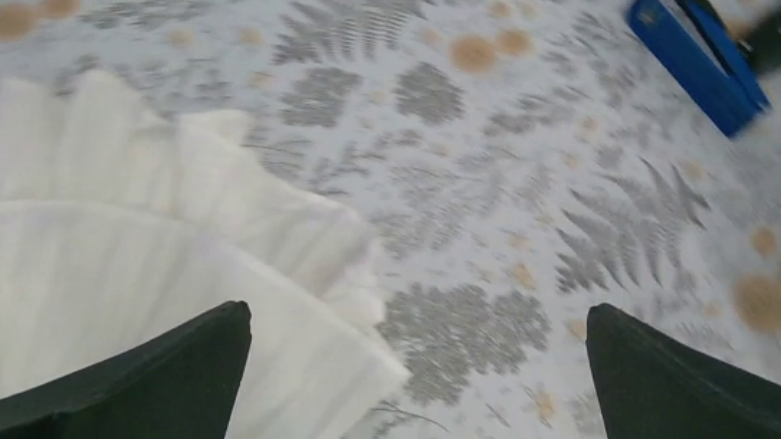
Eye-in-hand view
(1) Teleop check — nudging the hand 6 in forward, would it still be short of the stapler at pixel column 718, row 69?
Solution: Yes
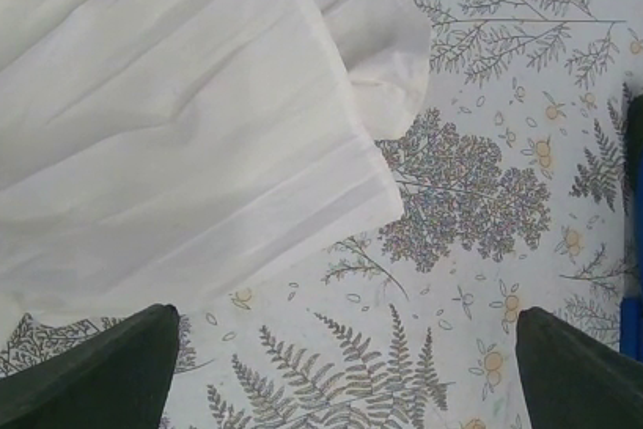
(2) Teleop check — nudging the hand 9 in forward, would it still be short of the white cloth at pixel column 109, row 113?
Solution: No
